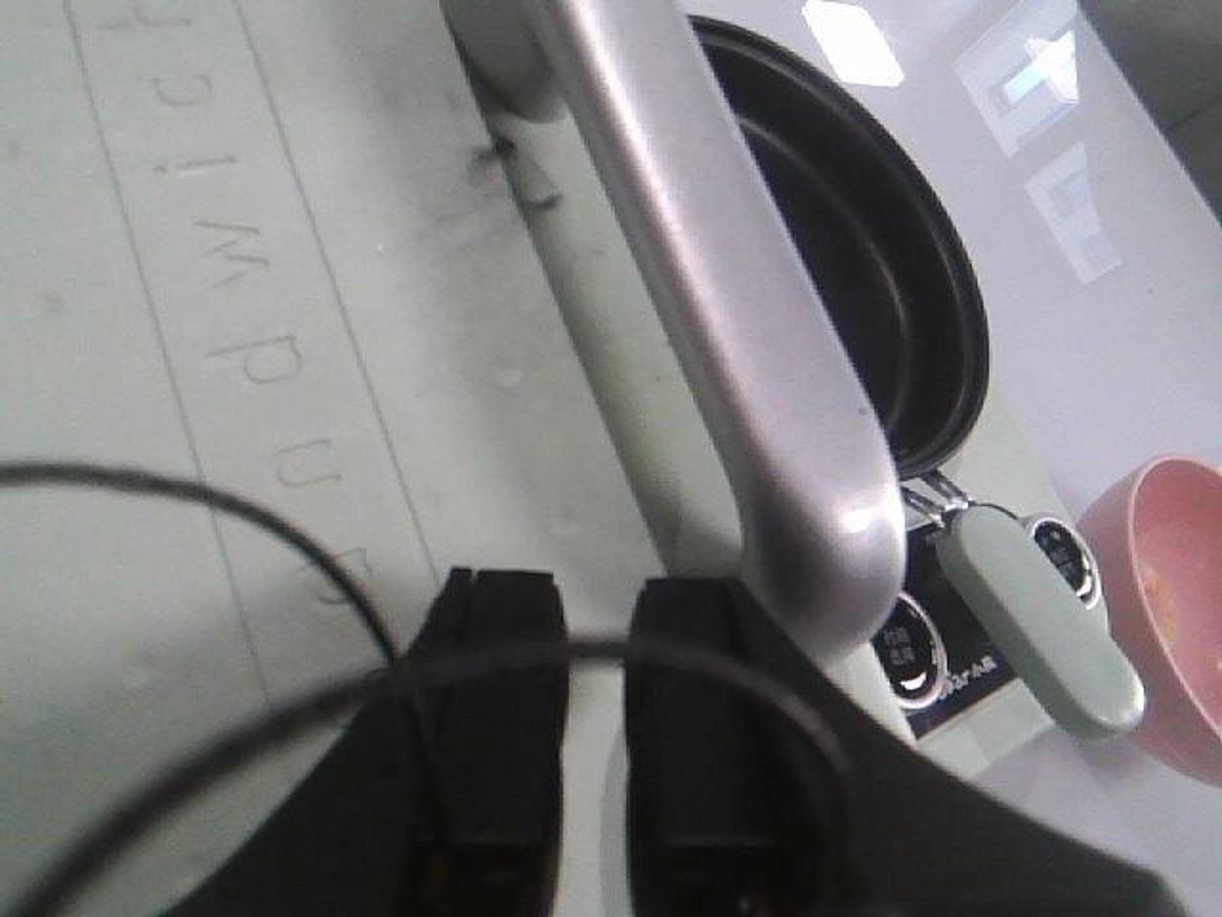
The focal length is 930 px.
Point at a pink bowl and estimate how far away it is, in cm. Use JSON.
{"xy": [1152, 530], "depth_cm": 41.7}
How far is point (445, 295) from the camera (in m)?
0.16
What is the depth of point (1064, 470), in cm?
45.5
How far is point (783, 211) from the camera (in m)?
0.33
